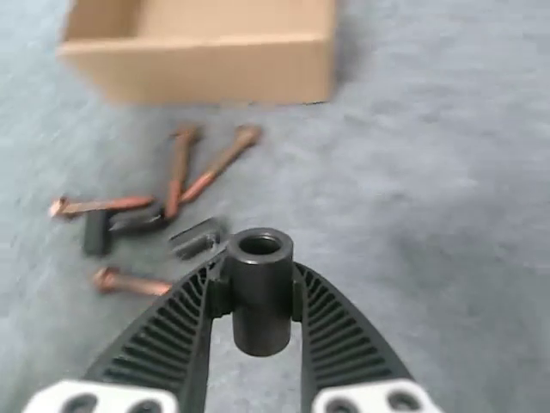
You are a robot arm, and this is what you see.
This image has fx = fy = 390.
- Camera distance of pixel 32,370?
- ~25.9 cm
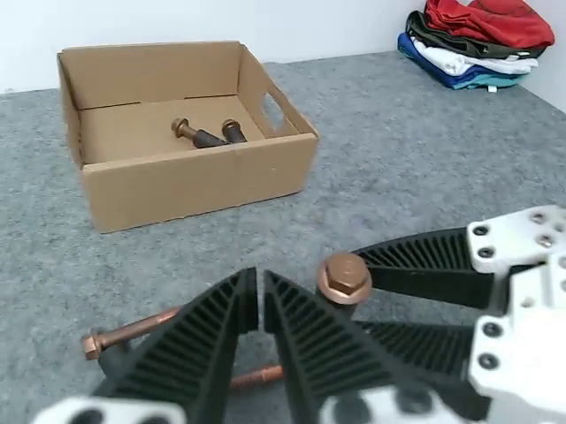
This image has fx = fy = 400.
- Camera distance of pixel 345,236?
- ~36.1 cm
